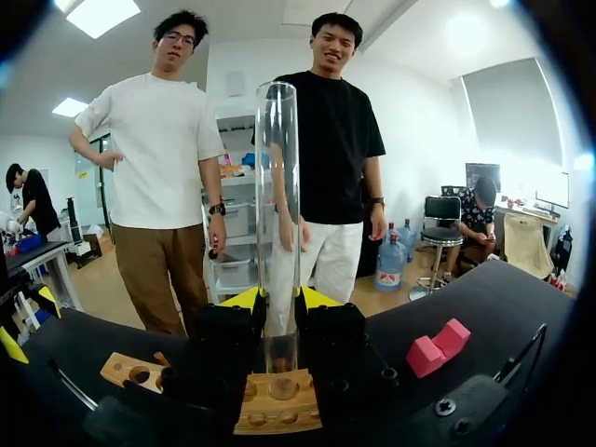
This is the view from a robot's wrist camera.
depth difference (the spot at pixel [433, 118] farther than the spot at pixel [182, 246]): 1069 mm
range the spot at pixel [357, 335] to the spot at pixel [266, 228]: 66 mm
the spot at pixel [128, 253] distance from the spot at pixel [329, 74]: 945 mm
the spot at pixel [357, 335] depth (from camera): 66 mm
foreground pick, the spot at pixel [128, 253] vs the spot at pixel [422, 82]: The spot at pixel [128, 253]
